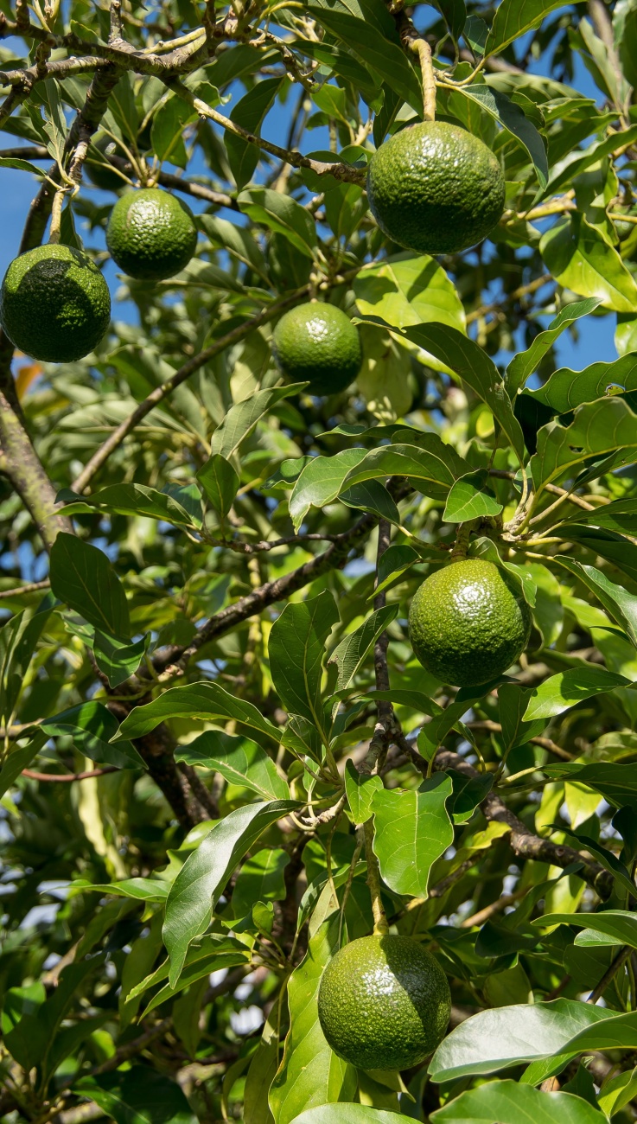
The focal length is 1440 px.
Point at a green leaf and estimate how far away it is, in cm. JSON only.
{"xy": [506, 1037], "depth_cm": 91.3}
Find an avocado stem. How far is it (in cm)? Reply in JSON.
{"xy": [374, 881], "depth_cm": 108.5}
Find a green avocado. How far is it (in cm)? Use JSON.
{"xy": [383, 1003], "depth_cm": 99.2}
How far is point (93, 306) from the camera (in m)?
1.23
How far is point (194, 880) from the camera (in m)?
1.01
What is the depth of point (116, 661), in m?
1.27
